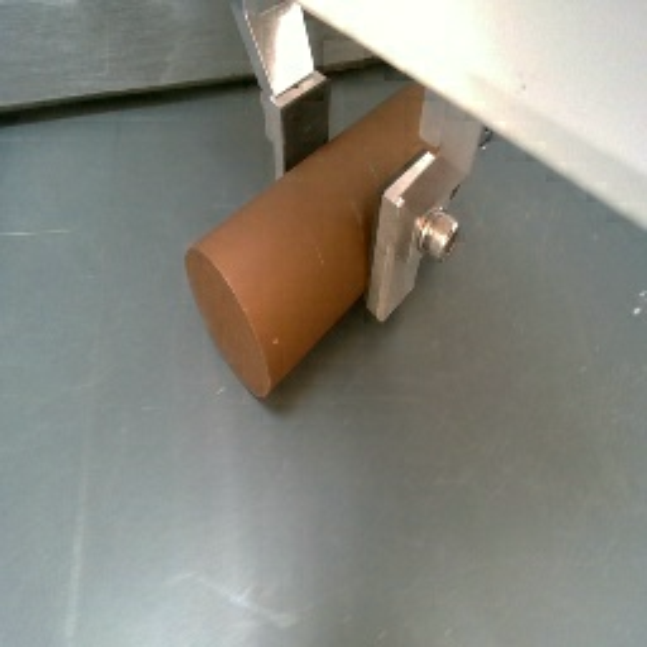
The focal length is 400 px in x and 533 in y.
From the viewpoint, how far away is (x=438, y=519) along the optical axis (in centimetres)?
11.3

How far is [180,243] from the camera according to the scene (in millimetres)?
164

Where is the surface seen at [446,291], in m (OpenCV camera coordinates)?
(0.051, -0.010, 0.154)

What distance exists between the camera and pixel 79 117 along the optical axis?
0.683 ft

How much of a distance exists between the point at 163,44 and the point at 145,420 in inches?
6.22

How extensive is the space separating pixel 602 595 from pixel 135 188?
204 mm

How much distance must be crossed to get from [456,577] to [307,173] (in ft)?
0.330

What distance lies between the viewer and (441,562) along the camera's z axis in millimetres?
108

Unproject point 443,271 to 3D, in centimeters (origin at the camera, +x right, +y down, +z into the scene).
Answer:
(5.1, -1.6, 15.9)

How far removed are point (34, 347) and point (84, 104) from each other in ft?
0.409

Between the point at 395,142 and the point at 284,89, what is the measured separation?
0.042 metres

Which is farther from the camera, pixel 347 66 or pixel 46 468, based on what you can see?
pixel 347 66

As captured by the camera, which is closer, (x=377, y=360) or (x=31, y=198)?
(x=377, y=360)

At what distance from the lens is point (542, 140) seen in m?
0.063

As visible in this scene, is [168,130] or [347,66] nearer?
[168,130]

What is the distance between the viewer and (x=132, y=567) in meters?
0.106

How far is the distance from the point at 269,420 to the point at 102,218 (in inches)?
4.20

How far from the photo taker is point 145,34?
20.4 centimetres

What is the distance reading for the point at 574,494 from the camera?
117 millimetres

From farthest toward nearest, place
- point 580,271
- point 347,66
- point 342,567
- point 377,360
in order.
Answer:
point 347,66 > point 580,271 > point 377,360 > point 342,567

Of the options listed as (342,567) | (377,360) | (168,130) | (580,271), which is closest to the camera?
(342,567)

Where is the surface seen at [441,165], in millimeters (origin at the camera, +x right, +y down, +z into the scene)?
(37, -36, 116)

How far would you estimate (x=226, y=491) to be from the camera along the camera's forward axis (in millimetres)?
116
